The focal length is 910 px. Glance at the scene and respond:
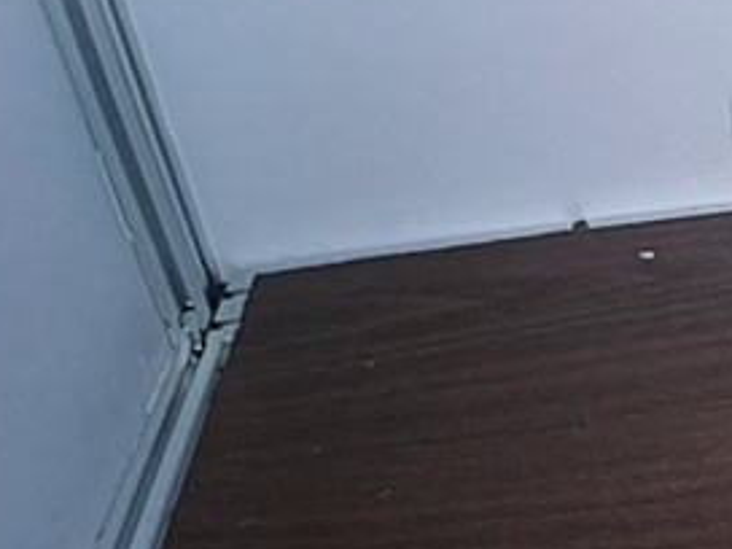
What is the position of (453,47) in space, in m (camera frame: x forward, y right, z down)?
(0.440, 0.044, -0.113)

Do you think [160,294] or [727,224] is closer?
[727,224]

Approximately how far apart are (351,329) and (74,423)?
134 millimetres

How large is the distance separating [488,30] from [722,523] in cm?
26.3

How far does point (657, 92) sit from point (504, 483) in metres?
0.231

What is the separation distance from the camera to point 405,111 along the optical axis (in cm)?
46.0

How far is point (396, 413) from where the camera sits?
0.360 metres

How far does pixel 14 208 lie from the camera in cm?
35.0

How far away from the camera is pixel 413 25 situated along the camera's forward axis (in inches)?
17.16

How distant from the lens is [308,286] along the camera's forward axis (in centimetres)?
46.0

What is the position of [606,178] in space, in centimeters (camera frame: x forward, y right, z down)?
(46.7, 12.7, -5.1)

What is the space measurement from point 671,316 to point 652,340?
0.70 inches

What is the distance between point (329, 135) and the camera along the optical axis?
0.469 m

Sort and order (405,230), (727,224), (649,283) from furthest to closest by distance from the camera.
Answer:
(405,230), (727,224), (649,283)

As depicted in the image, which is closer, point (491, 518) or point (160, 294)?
point (491, 518)

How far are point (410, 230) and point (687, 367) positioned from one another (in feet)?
0.628

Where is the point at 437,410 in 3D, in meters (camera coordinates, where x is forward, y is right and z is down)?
(0.356, 0.028, 0.054)

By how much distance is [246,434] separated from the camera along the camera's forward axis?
0.368 meters

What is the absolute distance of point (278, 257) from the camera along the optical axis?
0.507m

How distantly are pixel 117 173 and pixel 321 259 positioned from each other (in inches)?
4.78

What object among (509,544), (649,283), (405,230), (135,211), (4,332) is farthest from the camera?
(405,230)

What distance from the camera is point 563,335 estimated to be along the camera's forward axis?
0.379 meters

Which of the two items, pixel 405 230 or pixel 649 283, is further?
pixel 405 230
